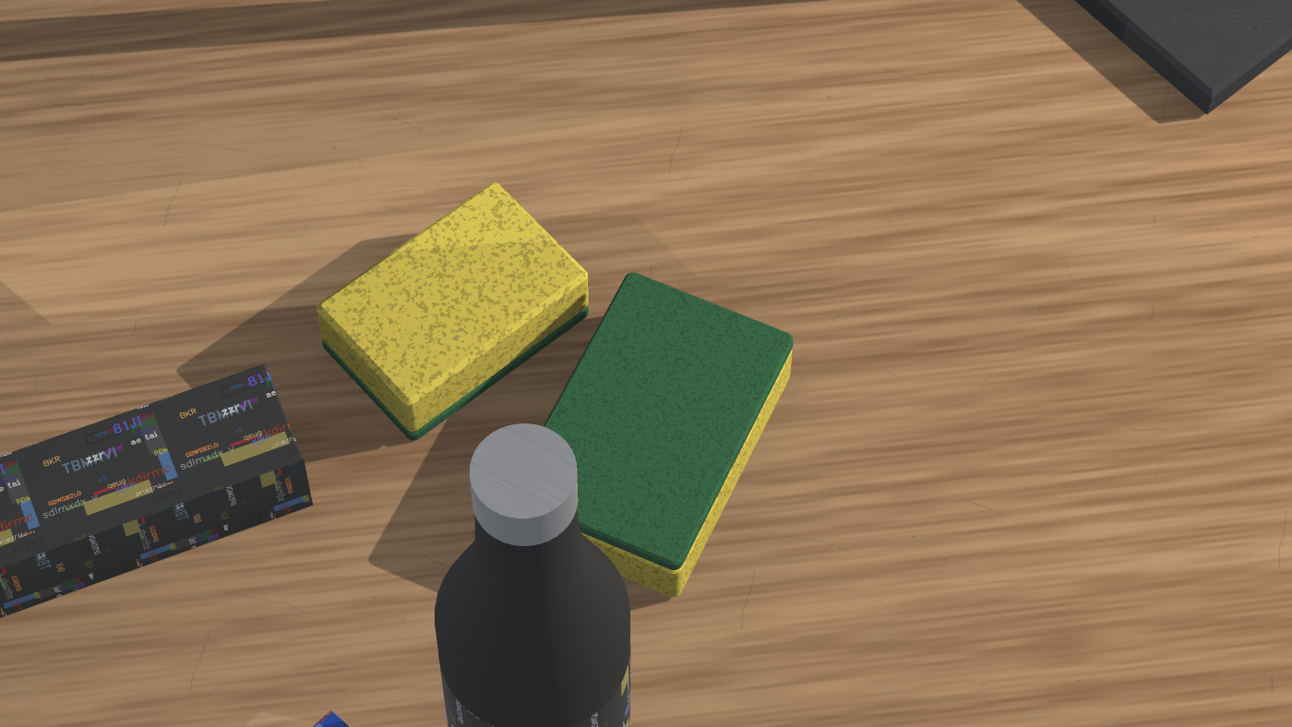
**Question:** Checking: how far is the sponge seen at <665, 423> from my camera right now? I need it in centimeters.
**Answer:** 105.8

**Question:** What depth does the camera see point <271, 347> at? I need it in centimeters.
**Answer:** 110.7

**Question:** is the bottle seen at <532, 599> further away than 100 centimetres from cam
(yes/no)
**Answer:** no

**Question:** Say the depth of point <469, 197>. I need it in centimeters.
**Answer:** 114.1

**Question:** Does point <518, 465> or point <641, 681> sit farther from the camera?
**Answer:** point <641, 681>

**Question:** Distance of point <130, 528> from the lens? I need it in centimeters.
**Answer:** 103.3

